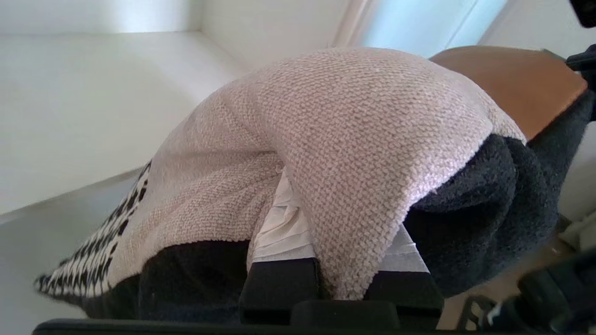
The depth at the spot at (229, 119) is 0.140 m.
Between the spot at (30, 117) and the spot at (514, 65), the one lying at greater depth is the spot at (30, 117).
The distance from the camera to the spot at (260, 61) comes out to 0.846 m.
